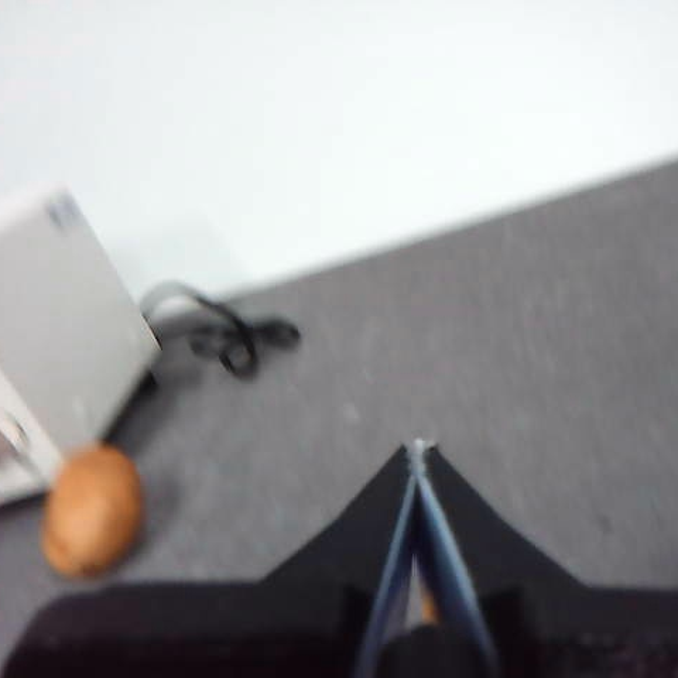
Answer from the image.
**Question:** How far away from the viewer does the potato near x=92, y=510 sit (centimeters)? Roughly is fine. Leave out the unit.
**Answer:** 40

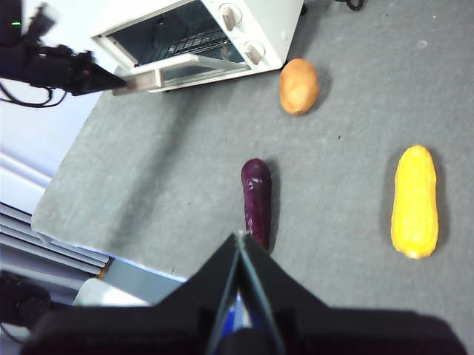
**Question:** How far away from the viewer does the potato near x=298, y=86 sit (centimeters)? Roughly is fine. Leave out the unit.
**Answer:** 50

